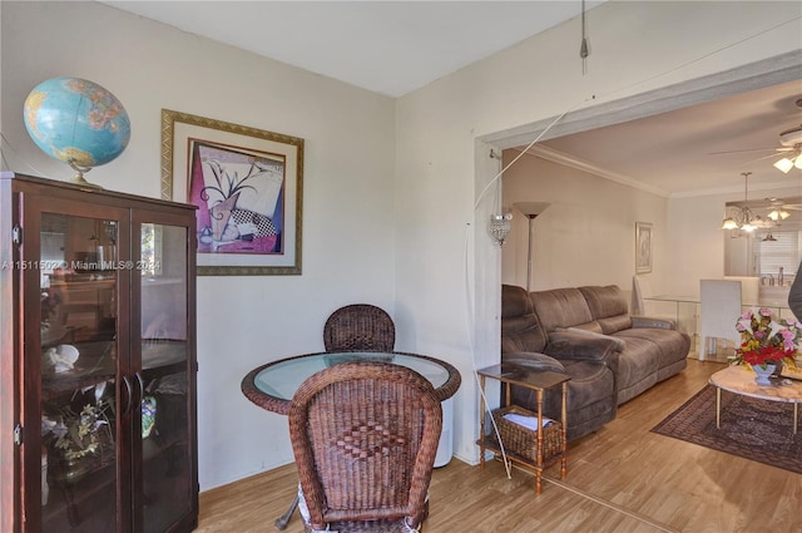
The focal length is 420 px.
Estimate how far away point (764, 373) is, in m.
3.09
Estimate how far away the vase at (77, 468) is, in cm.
149.2
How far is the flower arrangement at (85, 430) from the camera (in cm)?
152.1
